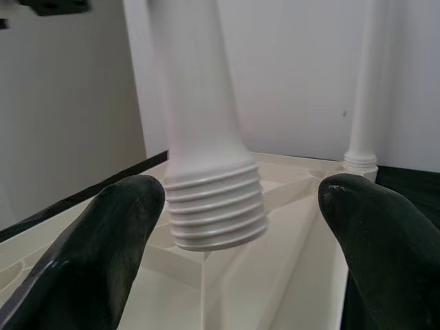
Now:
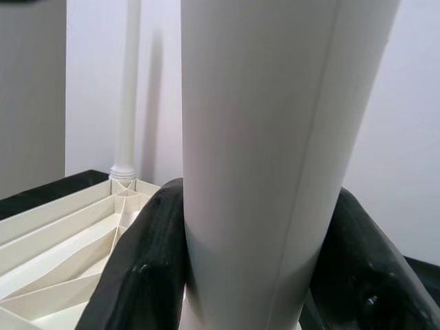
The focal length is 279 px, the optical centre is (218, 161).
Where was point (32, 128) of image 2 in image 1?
[113, 119]
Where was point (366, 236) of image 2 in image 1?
on the gripper
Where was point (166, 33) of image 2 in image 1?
out of view
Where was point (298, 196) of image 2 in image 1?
out of view
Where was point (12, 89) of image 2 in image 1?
[91, 88]
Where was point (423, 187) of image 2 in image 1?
out of view
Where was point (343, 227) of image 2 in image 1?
on the gripper
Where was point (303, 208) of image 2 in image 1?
out of view
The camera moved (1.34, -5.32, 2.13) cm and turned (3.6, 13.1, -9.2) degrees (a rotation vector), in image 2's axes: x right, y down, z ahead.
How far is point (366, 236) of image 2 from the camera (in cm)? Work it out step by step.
In image 1: it moves with the camera, so can't triangulate
Estimated depth ≈ 6.0 cm
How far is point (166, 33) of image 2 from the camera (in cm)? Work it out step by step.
In image 1: out of view, so can't triangulate
Estimated depth ≈ 57.0 cm
